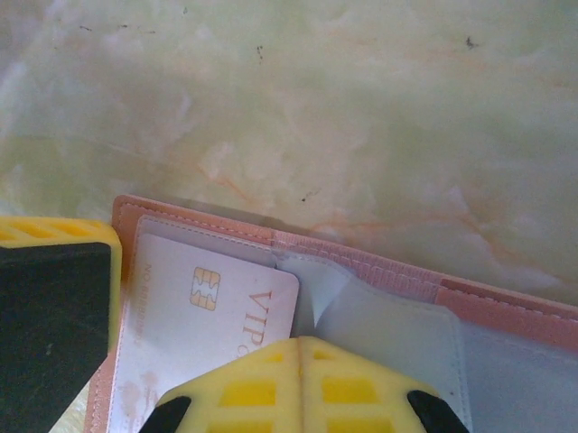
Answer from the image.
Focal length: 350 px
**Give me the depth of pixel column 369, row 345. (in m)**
Around 0.088 m.

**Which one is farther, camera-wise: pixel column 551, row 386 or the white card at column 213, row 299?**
Probably the white card at column 213, row 299.

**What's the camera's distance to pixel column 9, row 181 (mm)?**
139 mm, roughly.

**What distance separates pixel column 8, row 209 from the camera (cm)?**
That's 14.0 cm.

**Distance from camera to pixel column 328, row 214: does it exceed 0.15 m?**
no

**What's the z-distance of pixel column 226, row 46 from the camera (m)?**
0.101 m from the camera.

